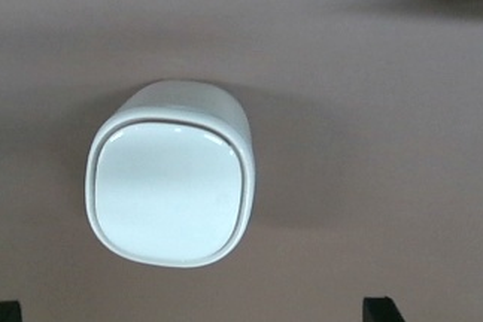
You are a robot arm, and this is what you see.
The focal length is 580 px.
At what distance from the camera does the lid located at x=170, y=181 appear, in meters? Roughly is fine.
roughly 0.45 meters

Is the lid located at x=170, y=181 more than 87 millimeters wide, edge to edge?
yes

